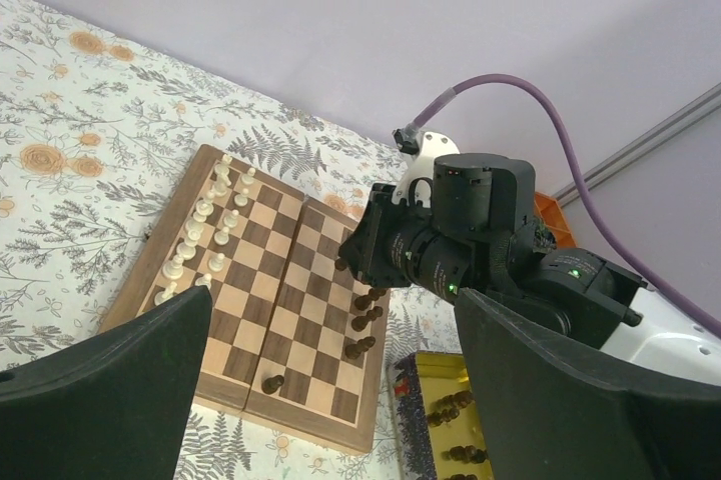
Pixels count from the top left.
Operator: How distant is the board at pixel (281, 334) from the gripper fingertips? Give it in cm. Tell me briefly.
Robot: It's 32.1 cm.
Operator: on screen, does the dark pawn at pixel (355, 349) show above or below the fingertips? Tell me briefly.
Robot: The dark pawn at pixel (355, 349) appears below the fingertips in the frame.
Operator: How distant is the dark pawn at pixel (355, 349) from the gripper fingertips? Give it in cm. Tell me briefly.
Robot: It's 33.7 cm.
